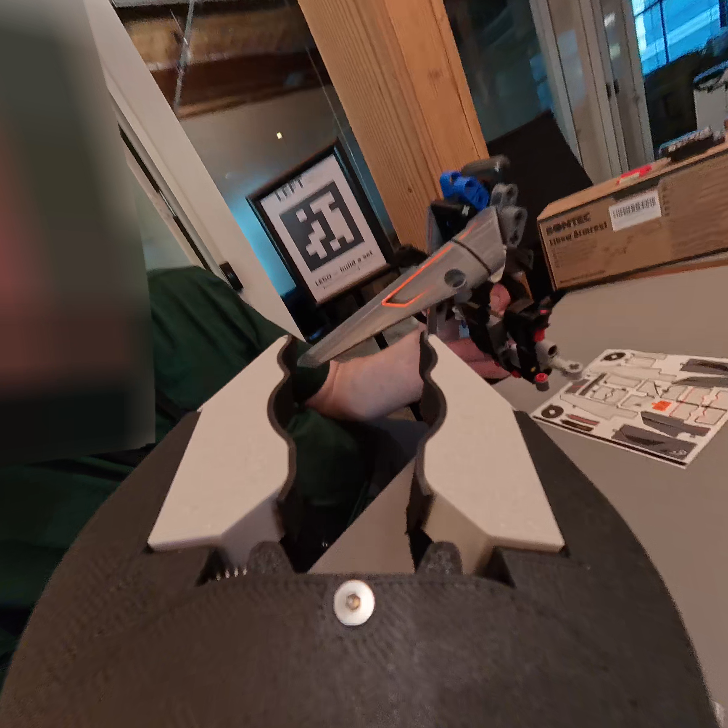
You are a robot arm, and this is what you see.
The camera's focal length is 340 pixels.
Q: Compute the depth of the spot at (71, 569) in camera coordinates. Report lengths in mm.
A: 55 millimetres.
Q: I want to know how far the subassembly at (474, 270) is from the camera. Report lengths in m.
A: 0.175 metres.
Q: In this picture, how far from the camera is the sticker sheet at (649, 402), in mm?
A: 355 millimetres.
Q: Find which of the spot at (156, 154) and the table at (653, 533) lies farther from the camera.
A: The spot at (156, 154).
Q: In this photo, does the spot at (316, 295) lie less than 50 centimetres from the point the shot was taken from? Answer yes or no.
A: No.
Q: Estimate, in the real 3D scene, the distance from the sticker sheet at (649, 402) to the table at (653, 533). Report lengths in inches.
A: 6.2 inches.
